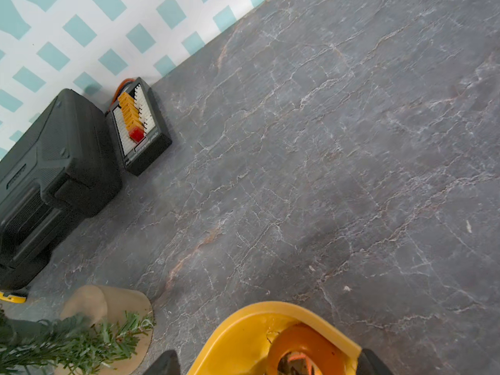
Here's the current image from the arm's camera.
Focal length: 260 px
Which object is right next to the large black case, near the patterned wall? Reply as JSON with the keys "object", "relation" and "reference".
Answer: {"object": "small black board with a yellow connector", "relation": "next to", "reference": "large black case"}
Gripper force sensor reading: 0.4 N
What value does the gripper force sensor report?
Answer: The gripper force sensor reports 0.4 N.
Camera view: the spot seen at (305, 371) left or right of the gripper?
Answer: Right
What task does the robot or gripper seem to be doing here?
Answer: It seems to be holding or moving a yellow container over a grey surface.
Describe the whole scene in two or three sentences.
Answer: A grey, marble-like surface with pale veins fills most of the view, meeting a white and light teal patterned backdrop at the upper left. A black case, a small black board with a yellow and red part, and a tan pot with green foliage are on the left side. A yellow container with something orange inside is at the bottom edge.
